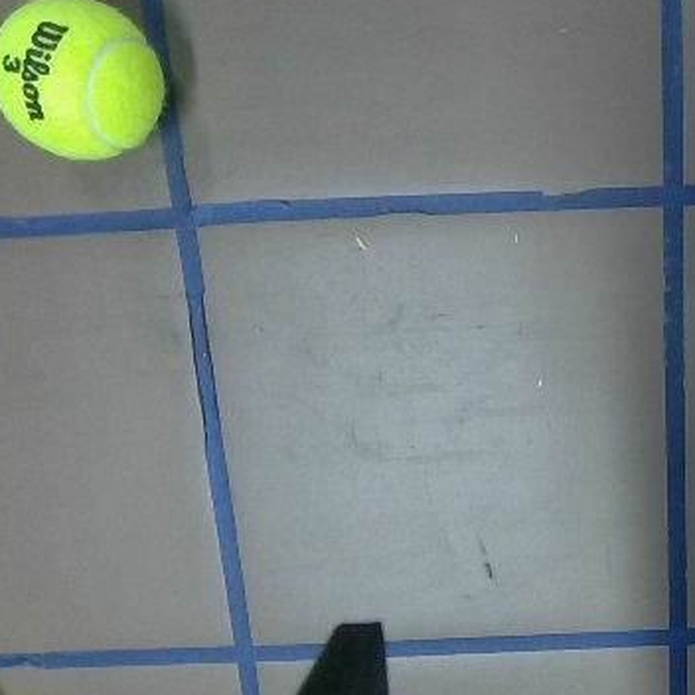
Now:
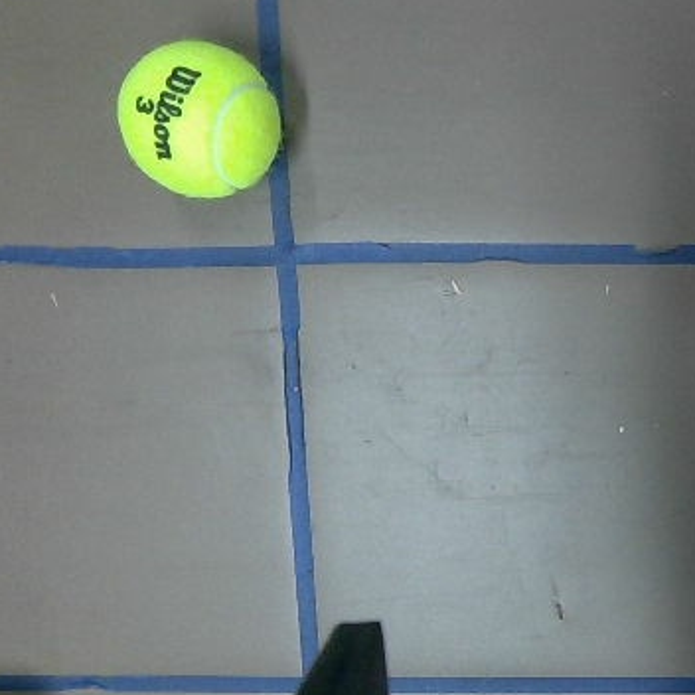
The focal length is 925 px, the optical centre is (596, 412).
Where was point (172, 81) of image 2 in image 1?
[38, 38]
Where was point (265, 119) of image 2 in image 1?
[142, 74]
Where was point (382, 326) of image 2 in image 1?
[287, 287]
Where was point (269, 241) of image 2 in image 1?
[166, 203]
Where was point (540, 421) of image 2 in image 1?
[456, 377]
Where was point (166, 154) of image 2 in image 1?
[38, 115]
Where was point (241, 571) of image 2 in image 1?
[164, 542]
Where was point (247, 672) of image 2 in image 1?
[178, 643]
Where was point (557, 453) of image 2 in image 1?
[476, 409]
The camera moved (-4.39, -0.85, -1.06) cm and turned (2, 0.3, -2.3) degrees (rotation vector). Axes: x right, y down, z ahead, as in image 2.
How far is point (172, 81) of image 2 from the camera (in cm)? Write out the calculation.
Match in image 1: (38, 38)
Lens distortion: small
Without the rotation = (38, 38) rotated by (-2, -0.3, 2.3) degrees = (54, 52)
Shift in x = 54 - 172 = -118 px
Pixels from centre = 54 - 596 = -542 px
Depth = (focal length * move right - pixels from centre * move ahead) / shift = (925 * (-4.39) - (-542) * (-1.06)) / (-118) = (-4060.75 - 574.52) / (-118) = -4635.27 / (-118) = 39.3 cm
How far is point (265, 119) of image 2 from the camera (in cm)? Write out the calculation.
Match in image 1: (142, 74)
Lens distortion: small
Without the rotation = (142, 74) rotated by (-2, -0.3, 2.3) degrees = (155, 92)
Shift in x = 155 - 265 = -110 px
Pixels from centre = 155 - 596 = -441 px
Depth = (focal length * move right - pixels from centre * move ahead) / shift = (925 * (-4.39) - (-441) * (-1.06)) / (-110) = (-4060.75 - 467.46) / (-110) = -4528.21 / (-110) = 41.2 cm
